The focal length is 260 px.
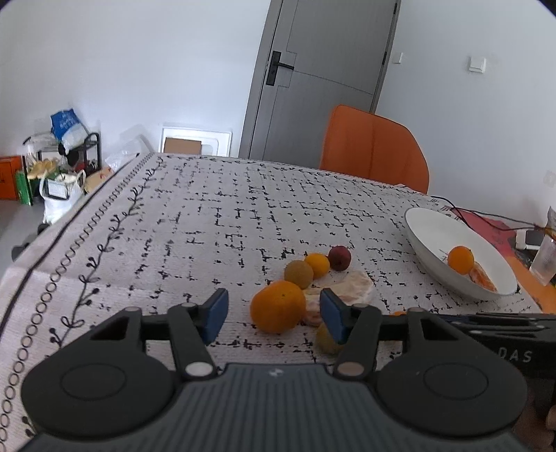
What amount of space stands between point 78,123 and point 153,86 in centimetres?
57.7

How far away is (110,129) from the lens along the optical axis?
4.528 feet

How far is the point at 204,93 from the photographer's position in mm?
1403

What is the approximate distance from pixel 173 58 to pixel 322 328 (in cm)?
169.1

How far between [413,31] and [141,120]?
6.125 ft

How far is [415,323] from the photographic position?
79 mm

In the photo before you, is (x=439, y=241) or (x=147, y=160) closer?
(x=439, y=241)

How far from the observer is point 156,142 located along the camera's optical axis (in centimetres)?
150.6

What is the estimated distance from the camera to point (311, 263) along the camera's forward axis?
8.94 inches

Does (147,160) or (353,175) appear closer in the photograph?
(147,160)

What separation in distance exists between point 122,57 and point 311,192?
64.71 inches

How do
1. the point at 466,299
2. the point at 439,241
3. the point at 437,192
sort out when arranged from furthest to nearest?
the point at 437,192 → the point at 439,241 → the point at 466,299

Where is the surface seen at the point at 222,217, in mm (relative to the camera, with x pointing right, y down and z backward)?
(-59, -16, -285)

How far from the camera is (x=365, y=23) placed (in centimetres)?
124.7

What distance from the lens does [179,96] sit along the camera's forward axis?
1377mm

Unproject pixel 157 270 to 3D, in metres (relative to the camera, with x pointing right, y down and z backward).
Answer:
(-0.096, 0.031, -0.194)

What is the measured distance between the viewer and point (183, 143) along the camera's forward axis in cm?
149.7

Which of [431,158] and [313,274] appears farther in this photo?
[431,158]

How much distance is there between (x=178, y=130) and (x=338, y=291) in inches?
62.93

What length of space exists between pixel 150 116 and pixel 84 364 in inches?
68.44

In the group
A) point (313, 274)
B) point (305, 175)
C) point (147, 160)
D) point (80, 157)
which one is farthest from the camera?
point (80, 157)

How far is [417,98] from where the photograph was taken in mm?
1179

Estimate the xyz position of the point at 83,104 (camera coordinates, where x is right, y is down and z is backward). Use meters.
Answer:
(-1.308, -0.866, -1.233)
